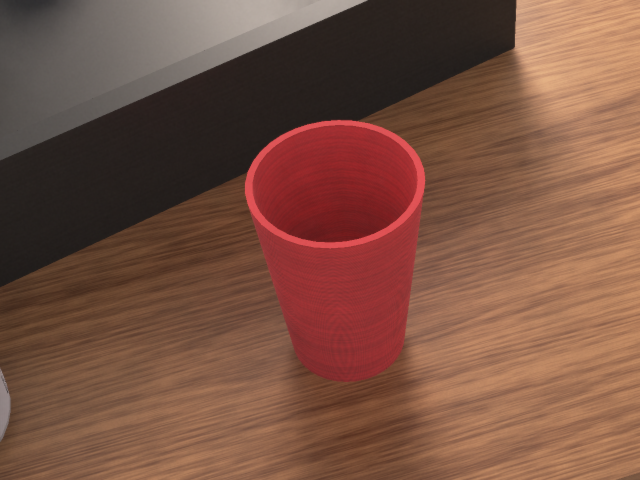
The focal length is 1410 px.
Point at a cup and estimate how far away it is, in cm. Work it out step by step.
Location: (340, 203)
Opposite edges: (310, 370), (343, 120)
Span in pixels = √((343 - 310)² + (370 - 120)²) = 252 px
True span ≈ 11.5 cm
Depth = focal length · true span / span in pixels = 1410 · 11.5 / 252 = 64.3 cm
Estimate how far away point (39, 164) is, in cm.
64.7
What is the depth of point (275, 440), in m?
0.610
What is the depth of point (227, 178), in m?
0.720
